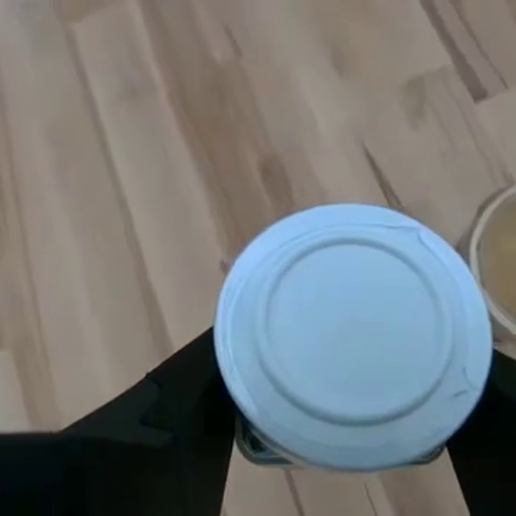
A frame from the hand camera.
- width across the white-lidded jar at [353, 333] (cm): 4.4
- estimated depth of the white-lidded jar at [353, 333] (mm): 73
